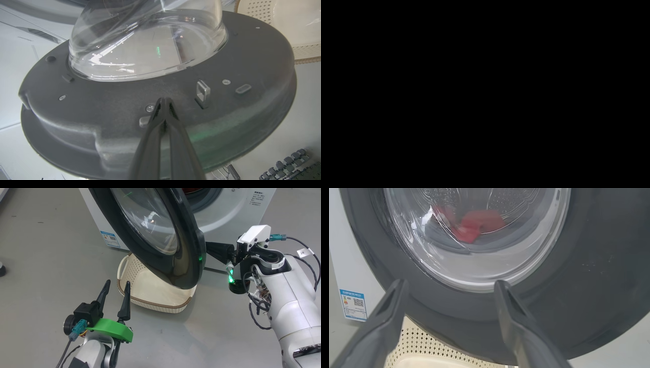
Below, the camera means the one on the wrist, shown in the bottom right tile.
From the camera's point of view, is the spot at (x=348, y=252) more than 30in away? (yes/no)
No
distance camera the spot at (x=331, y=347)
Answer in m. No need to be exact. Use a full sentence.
From where the picture was taken, the spot at (x=331, y=347) is about 0.52m away.
